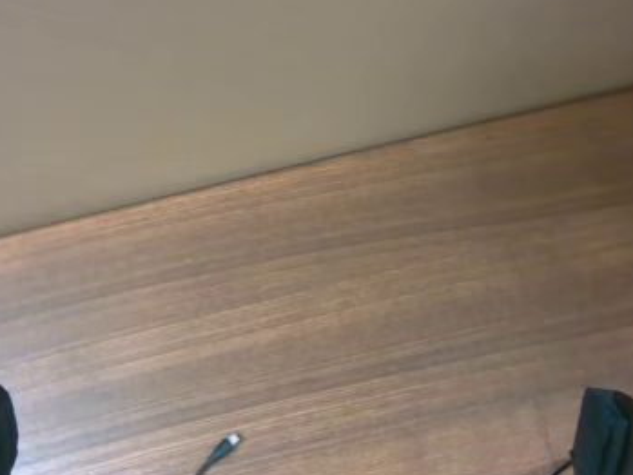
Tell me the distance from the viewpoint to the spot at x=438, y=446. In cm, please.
I'd say 48.8cm.
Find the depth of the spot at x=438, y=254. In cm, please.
56.8cm.
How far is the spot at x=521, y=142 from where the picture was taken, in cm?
The spot at x=521, y=142 sits about 62.6cm away.
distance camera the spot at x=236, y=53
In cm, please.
47.9cm or so.
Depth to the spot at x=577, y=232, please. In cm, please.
The spot at x=577, y=232 sits about 57.2cm away.
